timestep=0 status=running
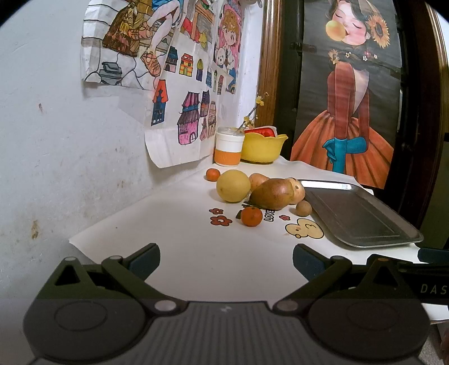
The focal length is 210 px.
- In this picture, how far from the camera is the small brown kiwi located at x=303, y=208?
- 326 millimeters.
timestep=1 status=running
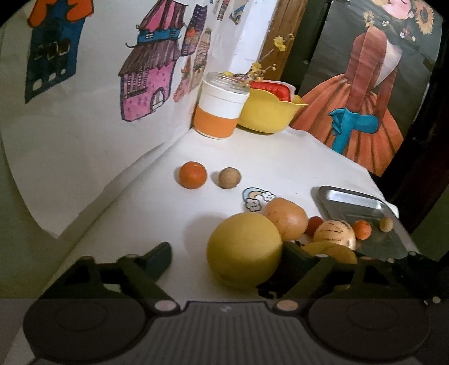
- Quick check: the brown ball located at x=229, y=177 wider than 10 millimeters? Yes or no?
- Yes.
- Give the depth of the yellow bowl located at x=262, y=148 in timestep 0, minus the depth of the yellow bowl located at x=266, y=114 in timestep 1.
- 244 millimeters.
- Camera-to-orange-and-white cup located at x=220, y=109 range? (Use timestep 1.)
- 323 millimeters.
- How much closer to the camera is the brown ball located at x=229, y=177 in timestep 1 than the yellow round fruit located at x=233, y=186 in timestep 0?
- 91 millimeters.
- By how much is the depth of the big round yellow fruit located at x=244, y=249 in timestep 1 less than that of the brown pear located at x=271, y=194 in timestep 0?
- 195 millimeters.
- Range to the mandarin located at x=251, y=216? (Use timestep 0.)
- 278 millimeters.
